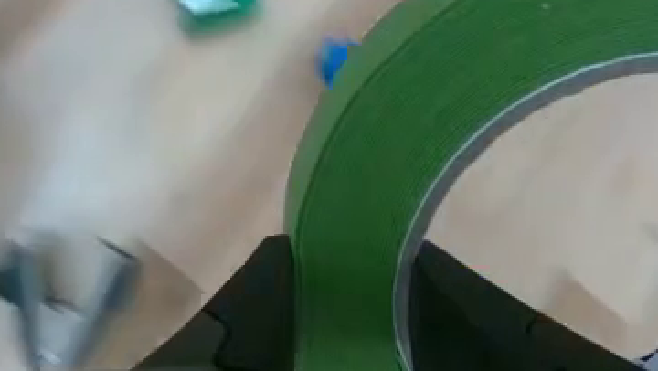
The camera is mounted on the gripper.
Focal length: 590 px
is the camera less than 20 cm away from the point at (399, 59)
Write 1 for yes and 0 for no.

1

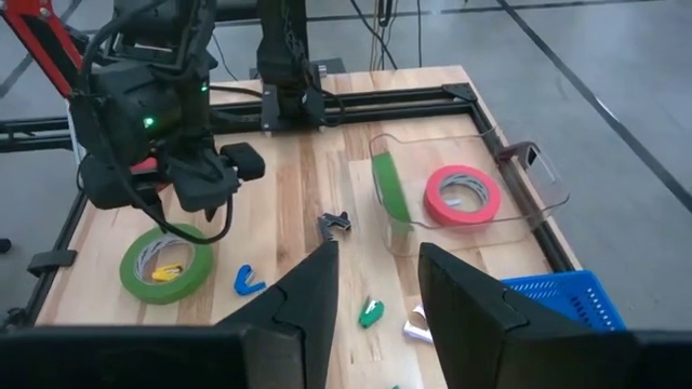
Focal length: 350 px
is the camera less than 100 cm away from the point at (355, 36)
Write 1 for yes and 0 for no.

0

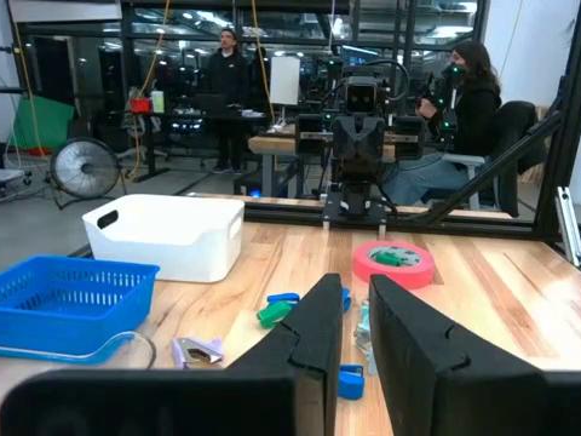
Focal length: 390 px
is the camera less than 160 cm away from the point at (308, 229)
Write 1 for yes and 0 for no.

1

